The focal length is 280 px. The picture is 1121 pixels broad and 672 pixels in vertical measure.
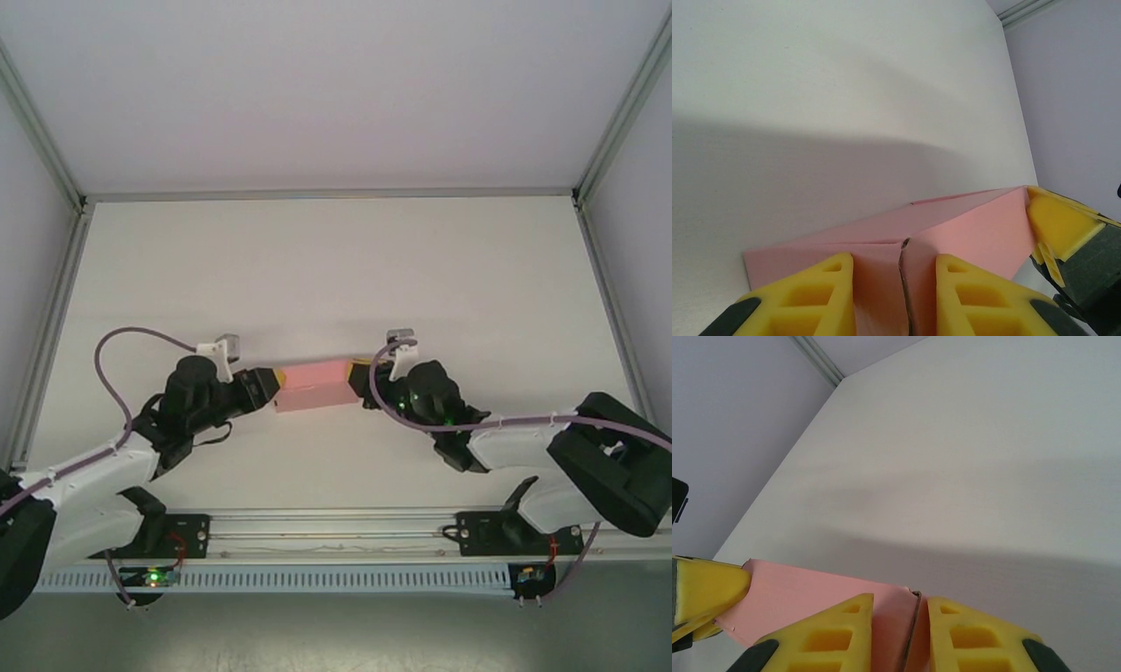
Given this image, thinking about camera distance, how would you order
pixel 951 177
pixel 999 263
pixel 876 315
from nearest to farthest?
pixel 876 315 < pixel 999 263 < pixel 951 177

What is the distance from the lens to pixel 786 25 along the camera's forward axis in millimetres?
192

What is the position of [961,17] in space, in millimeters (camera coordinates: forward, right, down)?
(494, 123, -273)

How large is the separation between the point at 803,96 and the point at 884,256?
14.4cm

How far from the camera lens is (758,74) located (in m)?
0.17

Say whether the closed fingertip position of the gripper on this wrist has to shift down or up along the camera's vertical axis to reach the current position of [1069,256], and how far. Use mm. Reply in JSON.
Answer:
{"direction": "down", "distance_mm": 21}

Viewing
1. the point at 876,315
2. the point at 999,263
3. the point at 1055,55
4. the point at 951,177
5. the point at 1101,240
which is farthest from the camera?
the point at 1055,55

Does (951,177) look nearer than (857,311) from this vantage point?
No

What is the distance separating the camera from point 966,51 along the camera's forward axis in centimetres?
47.5

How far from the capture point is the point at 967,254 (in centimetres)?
11.8

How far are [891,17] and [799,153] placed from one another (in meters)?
0.21

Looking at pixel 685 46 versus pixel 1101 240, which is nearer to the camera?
pixel 685 46

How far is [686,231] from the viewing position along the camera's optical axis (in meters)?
0.12

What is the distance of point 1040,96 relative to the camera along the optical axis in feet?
2.34

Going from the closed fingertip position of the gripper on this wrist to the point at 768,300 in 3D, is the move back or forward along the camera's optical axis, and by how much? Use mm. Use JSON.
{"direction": "back", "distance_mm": 31}

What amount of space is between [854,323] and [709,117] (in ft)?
0.42

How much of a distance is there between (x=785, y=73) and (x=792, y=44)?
0.084ft

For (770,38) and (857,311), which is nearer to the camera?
(857,311)

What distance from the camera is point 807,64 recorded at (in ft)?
0.65

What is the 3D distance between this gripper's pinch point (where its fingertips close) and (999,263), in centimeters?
7.0

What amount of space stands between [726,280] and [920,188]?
0.18 meters

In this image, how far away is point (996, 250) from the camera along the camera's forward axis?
0.460ft

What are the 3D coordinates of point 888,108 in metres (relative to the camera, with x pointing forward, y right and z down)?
(0.264, -0.006, -0.058)

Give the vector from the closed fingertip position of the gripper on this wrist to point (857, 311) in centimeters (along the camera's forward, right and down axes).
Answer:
(0.0, -1.4, 1.5)

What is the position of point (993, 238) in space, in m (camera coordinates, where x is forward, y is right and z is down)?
(0.142, 0.051, 0.037)

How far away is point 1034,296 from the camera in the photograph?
0.212 ft

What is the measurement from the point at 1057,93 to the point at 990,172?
40.9 centimetres
